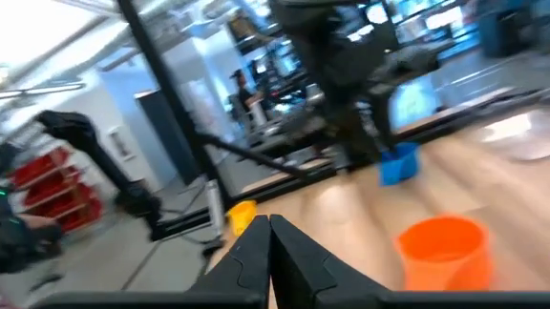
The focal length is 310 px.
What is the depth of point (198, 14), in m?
4.794
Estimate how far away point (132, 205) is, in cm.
88.1
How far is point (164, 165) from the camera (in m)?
5.510
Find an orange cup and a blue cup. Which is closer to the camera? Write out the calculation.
Orange cup: pixel (442, 244), depth ~ 36.7 cm
Blue cup: pixel (398, 166), depth ~ 57.6 cm
Depths: 36.7 < 57.6
Answer: orange cup
